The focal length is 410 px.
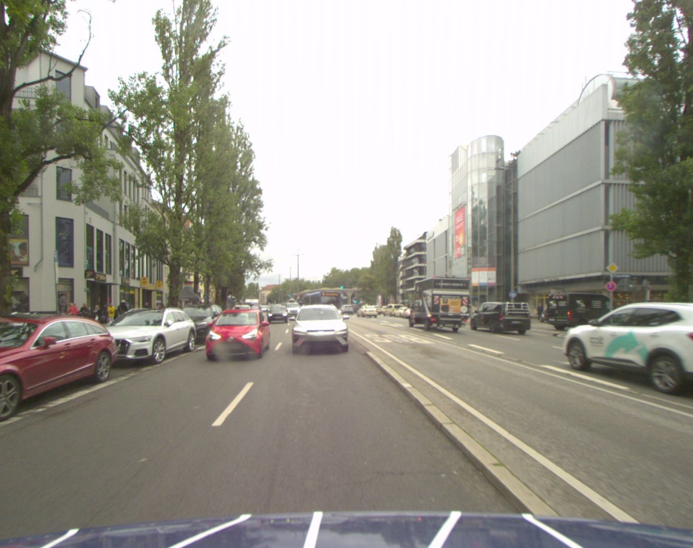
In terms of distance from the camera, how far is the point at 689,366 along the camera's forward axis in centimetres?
710

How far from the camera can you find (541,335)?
954 inches

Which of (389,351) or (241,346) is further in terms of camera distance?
(389,351)

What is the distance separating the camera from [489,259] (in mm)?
53641

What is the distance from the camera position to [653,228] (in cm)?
2254

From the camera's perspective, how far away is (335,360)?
37.8ft

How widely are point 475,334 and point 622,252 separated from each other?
2225cm

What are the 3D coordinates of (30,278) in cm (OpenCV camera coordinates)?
(-2174, 34, 2658)

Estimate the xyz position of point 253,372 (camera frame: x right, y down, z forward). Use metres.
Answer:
(-2.35, 2.46, 9.84)

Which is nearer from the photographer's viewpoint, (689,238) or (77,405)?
(77,405)

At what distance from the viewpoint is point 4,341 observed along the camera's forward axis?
6863 mm

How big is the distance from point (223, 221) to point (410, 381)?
85.5ft

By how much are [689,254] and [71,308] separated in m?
36.8

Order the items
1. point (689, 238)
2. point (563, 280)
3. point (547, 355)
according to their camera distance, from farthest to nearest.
point (563, 280), point (689, 238), point (547, 355)

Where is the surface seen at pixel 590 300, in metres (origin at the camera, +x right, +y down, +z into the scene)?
(16.71, 1.99, 29.41)

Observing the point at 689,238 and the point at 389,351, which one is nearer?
the point at 389,351

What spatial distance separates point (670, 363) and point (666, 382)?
356mm

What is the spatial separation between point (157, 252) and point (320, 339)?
67.9ft

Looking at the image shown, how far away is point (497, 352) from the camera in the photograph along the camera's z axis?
1476 centimetres

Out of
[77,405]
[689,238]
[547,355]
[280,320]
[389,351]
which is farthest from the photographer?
[280,320]

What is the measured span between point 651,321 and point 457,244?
54.8 metres

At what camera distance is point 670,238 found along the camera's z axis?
22201 mm

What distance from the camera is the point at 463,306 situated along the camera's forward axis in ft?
75.7
